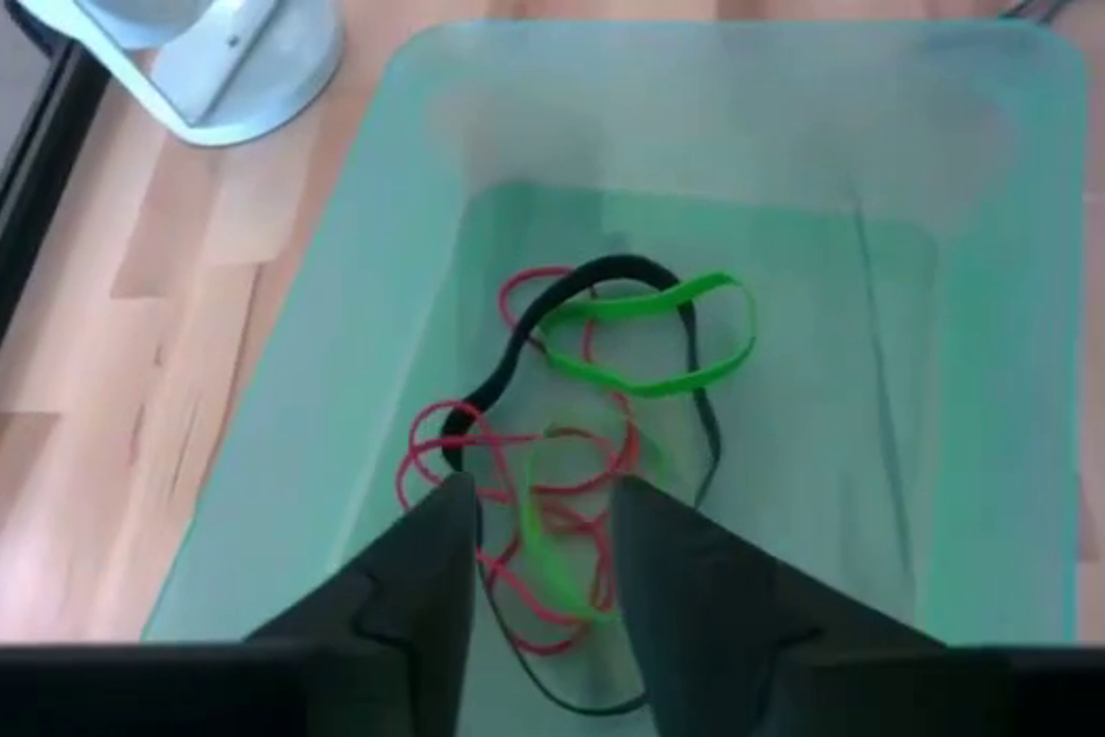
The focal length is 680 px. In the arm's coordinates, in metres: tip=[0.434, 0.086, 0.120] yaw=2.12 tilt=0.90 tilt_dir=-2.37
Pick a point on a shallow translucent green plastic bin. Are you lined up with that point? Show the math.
Shallow translucent green plastic bin: pixel (838, 158)
Where the gripper would land if it went straight down: (612, 624)
Error right in the image ≈ 0.086 m
Error up in the image ≈ 0.130 m
Image right, in the arm's axes = (cos(yaw), sin(yaw)) = (cos(2.12), sin(2.12)) = (-0.522, 0.853)
Image up, in the arm's axes = (-sin(yaw), cos(yaw)) = (-0.853, -0.522)
Move = error right · image right + error up · image up = 0.086 · (-0.522, 0.853) + 0.130 · (-0.853, -0.522) = (-0.156, 0.005) m
Goal = tip + move = (0.434, 0.086) + (-0.156, 0.005) = (0.278, 0.091) m
Distance to move = √((-0.156)² + 0.005²) = 0.156 m
Lined up (within 0.02 m)? 0.156 ≥ 0.02, so no
